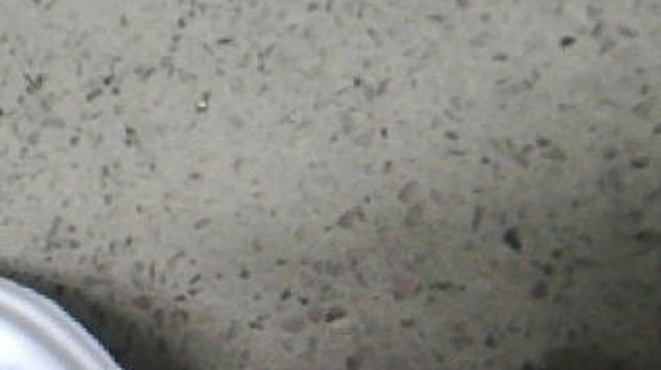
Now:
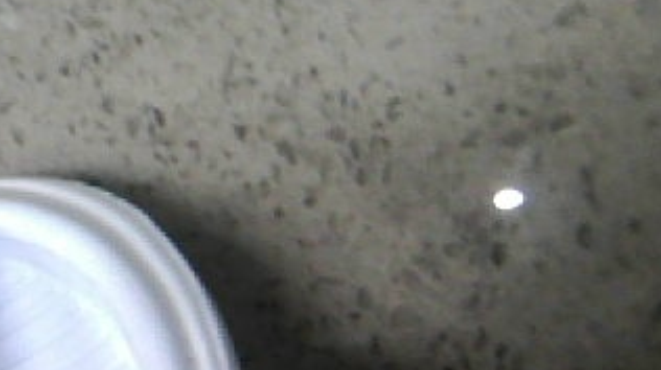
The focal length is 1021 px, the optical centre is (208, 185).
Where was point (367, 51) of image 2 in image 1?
[176, 228]
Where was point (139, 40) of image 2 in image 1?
out of view
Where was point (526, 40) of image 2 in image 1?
[311, 236]
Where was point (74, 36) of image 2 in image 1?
out of view
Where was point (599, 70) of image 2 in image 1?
[369, 270]
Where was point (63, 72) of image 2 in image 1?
out of view
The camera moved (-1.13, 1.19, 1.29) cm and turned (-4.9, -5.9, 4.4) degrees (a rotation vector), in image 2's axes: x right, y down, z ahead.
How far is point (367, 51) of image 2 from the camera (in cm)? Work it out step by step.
In image 1: (176, 228)
Lens distortion: small
Without the rotation = (176, 228) rotated by (4.9, 5.9, -4.4) degrees = (281, 139)
Parallax in y = 139 − 51 = 88 px
Pixels from centre = 139 − 185 = -46 px
Depth = (focal length × move down − pixels from centre × move ahead) ÷ parallax = (1021 × 1.19 − (-46) × 1.29) ÷ 88 = (1214.99 − (-59.34)) ÷ 88 = 1274.33 ÷ 88 = 14.5 cm
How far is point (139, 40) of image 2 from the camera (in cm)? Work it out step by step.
In image 1: out of view, so can't triangulate
Depth ≈ 16.8 cm
